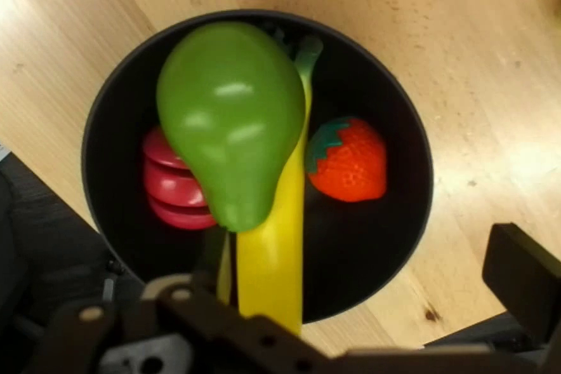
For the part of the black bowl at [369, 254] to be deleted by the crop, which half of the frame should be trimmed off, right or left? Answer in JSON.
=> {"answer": "right"}
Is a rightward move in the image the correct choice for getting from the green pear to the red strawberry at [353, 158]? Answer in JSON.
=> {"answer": "yes"}
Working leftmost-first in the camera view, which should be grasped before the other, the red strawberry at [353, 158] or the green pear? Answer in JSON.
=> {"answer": "the green pear"}
